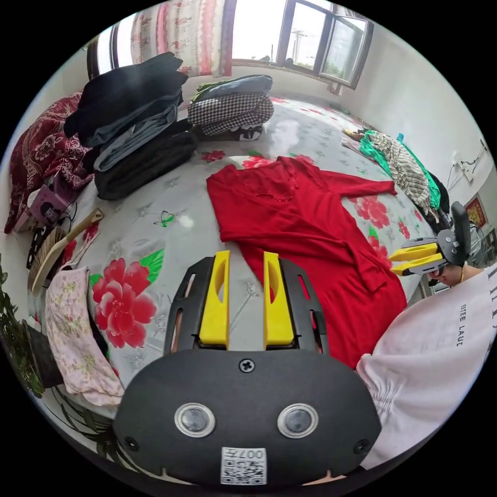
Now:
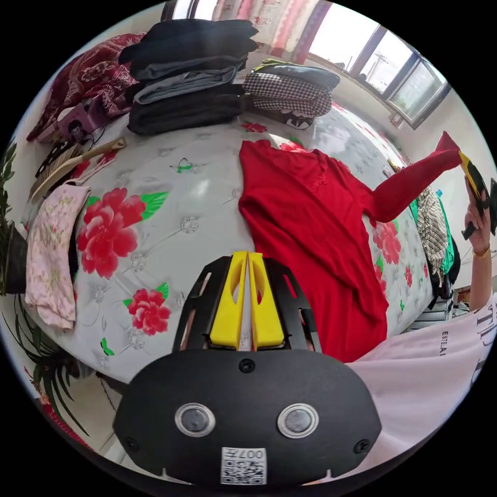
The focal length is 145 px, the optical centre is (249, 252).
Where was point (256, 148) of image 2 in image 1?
[222, 177]
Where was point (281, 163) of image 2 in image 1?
[252, 183]
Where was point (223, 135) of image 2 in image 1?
[190, 175]
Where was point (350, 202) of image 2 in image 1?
[325, 194]
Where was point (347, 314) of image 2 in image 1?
[359, 294]
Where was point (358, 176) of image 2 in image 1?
[322, 162]
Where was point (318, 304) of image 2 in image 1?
[330, 297]
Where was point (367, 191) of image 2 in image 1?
[336, 176]
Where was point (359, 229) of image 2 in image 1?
[342, 215]
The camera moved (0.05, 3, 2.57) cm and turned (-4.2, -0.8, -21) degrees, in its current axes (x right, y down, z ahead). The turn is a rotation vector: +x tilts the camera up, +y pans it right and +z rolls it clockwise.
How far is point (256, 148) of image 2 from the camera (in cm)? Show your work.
In image 1: (222, 177)
Lens distortion: too large to triangulate
Depth ≈ 30.6 cm
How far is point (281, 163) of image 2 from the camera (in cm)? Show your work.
In image 1: (252, 183)
Lens distortion: too large to triangulate
Depth ≈ 32.5 cm
